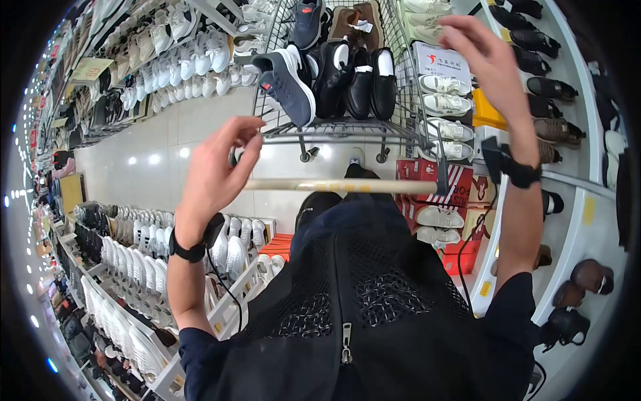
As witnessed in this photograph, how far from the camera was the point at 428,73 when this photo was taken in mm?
781

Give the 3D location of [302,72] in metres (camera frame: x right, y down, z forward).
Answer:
(-0.052, -0.369, 0.516)

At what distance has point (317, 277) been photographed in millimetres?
256

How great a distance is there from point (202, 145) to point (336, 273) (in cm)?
22.1

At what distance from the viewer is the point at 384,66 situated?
53.8cm

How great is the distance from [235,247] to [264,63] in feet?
3.069

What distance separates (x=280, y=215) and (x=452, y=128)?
4.235ft

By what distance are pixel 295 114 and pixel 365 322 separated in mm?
513

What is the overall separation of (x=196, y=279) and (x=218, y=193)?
0.178 m

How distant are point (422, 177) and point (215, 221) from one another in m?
0.908

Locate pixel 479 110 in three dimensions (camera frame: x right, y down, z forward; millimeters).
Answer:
(803, -449, 733)

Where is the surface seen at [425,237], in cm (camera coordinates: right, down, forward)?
(52.8, 18.9, 91.9)

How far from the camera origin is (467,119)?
79.1 cm

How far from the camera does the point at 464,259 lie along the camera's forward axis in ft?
3.734

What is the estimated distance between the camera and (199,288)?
0.295m

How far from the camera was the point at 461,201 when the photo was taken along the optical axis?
2.974ft

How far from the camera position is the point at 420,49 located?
0.767 m

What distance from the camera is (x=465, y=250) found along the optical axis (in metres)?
1.119

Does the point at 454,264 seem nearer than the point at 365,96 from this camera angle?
No
